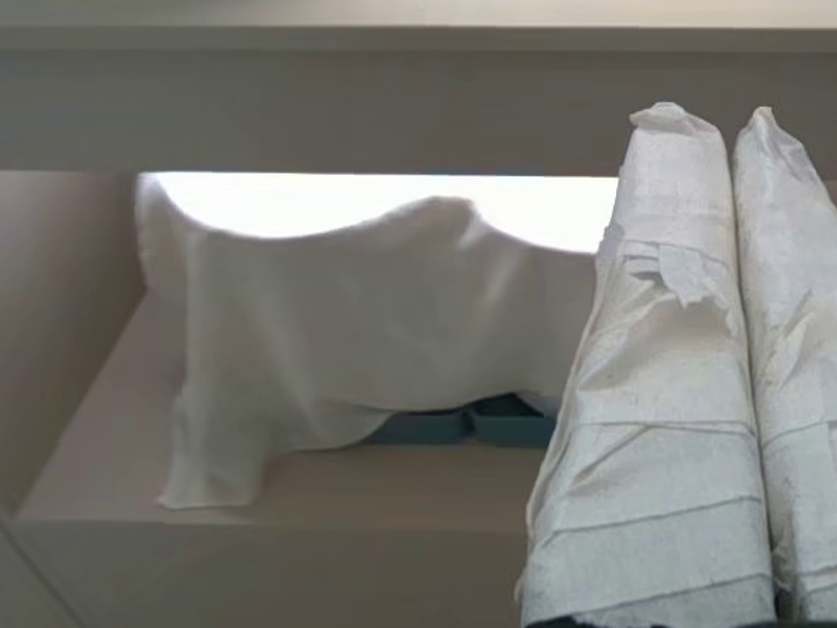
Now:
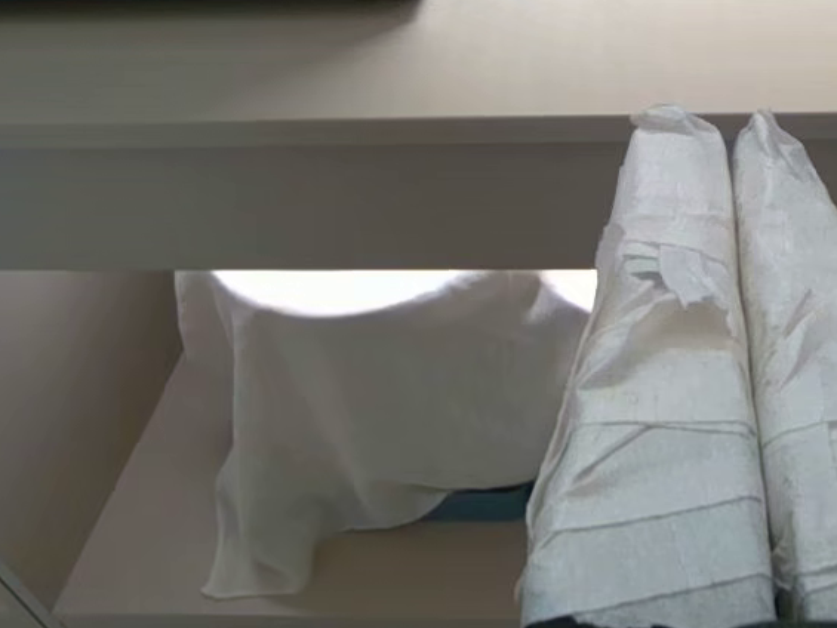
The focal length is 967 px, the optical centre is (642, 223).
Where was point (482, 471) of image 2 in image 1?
[419, 393]
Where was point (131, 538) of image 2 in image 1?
[92, 455]
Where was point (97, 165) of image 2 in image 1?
[60, 67]
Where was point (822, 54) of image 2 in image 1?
out of view
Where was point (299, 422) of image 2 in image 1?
[251, 342]
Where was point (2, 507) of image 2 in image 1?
out of view
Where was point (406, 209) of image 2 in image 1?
[334, 114]
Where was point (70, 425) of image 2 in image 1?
[37, 346]
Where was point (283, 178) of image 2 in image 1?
[225, 83]
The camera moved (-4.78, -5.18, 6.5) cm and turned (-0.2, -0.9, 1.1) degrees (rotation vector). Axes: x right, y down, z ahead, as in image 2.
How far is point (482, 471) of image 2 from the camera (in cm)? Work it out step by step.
Match in image 1: (419, 393)
Lens distortion: small
Without the rotation = (419, 393) rotated by (0.2, 0.9, -1.1) degrees = (438, 393)
Disparity in y = 393 - 471 = -78 px
Pixels from centre = 393 - 223 = 170 px
Depth = (focal length * move down - pixels from centre * move ahead) / disparity = (967 * (-5.18) - 170 * 6.5) / (-78) = (-5009.06 - 1105) / (-78) = -6114.06 / (-78) = 78.4 cm
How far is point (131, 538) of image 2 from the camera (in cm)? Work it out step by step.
Match in image 1: (92, 455)
Lens distortion: small
Without the rotation = (92, 455) rotated by (0.2, 0.9, -1.1) degrees = (117, 460)
Disparity in y = 460 - 538 = -78 px
Pixels from centre = 460 - 223 = 237 px
Depth = (focal length * move down - pixels from centre * move ahead) / disparity = (967 * (-5.18) - 237 * 6.5) / (-78) = (-5009.06 - 1540.5) / (-78) = -6549.56 / (-78) = 84.0 cm
